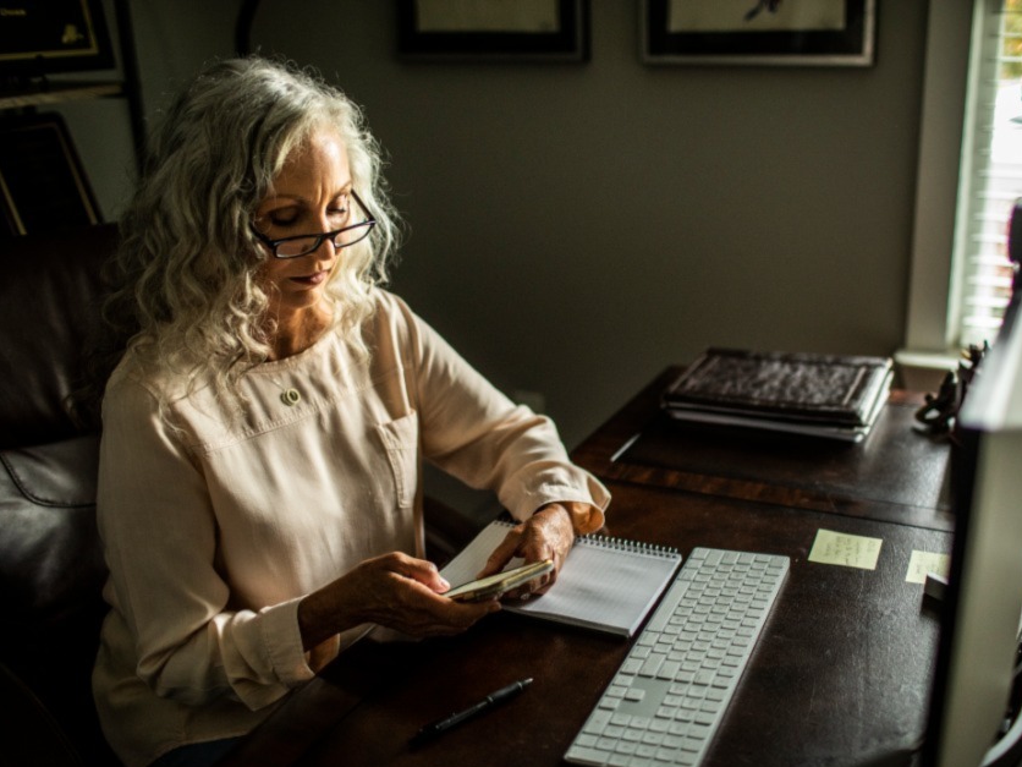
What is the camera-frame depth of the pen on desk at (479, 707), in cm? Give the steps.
Opposite edges: (410, 742), (533, 681)
True span across the view ~ 14.2 cm
Span in the image = sqrt((533 - 410)**2 + (742 - 681)**2) = 137 px
Focal length ~ 1050 px
Depth = focal length * true span / span in the image = 1050 * 14.2 / 137 = 108.8 cm
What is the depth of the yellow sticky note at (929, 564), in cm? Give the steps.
Opposite edges: (907, 567), (948, 567)
True span across the view ~ 5.3 cm
Span in the image = 948 - 907 = 41 px
Depth = focal length * true span / span in the image = 1050 * 5.3 / 41 = 135.7 cm
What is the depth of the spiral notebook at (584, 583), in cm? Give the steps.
Opposite edges: (457, 554), (662, 595)
True span across the view ~ 26.4 cm
Span in the image = sqrt((662 - 457)**2 + (595 - 554)**2) = 209 px
Depth = focal length * true span / span in the image = 1050 * 26.4 / 209 = 132.6 cm
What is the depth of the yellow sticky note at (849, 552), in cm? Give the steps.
Opposite edges: (812, 544), (879, 555)
True span across the view ~ 9.0 cm
Span in the image = sqrt((879 - 812)**2 + (555 - 544)**2) = 68 px
Depth = focal length * true span / span in the image = 1050 * 9.0 / 68 = 139.0 cm
